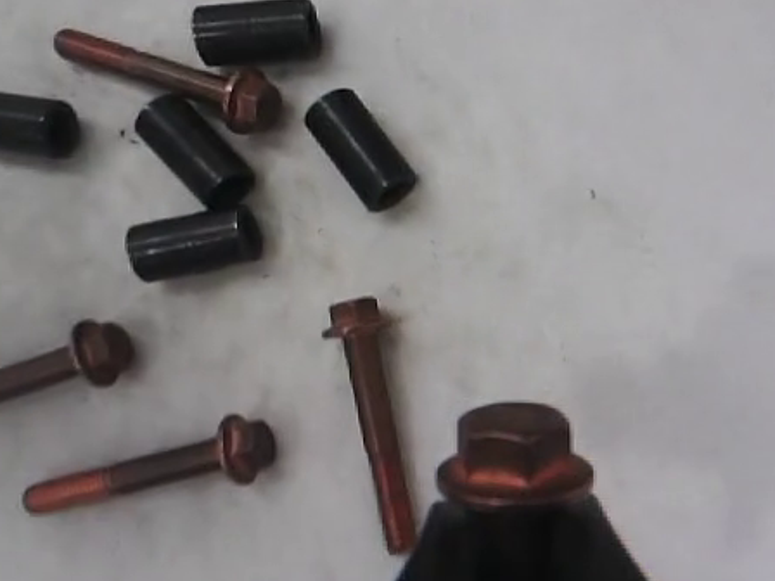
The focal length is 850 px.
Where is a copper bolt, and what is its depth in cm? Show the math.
Position in the image: (355, 319)
Endpoints: (350, 301), (386, 544)
Apparent size = √((386 - 350)² + (544 - 301)²) = 246 px
Real size ≈ 6.8 cm
Depth = focal length · real size / apparent size = 850 · 6.8 / 246 = 23.5 cm
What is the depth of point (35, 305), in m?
0.250
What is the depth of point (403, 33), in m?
0.250
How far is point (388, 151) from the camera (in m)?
0.236
